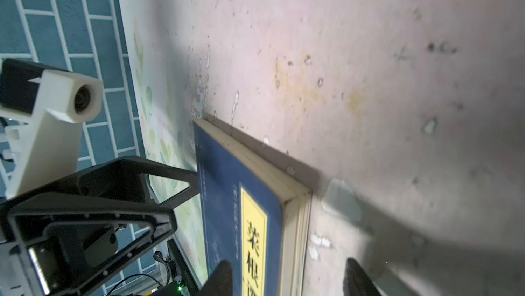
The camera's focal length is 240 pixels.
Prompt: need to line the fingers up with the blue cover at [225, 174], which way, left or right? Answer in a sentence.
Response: With respect to the fingers, the blue cover at [225, 174] is located on the left.

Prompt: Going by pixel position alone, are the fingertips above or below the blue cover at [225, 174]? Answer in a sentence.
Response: The fingertips appear below the blue cover at [225, 174] in the picture.

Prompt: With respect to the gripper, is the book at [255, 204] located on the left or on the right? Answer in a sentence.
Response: The book at [255, 204] lies to the gripper's left.

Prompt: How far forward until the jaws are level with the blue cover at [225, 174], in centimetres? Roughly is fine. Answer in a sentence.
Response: Projected onto the approach axis, the distance from the fingertips to the blue cover at [225, 174] comes to 6 centimetres.

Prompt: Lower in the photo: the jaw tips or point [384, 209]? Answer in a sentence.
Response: The jaw tips are lower in the photo.

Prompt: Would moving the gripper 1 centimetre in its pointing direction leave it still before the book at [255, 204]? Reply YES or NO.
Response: YES

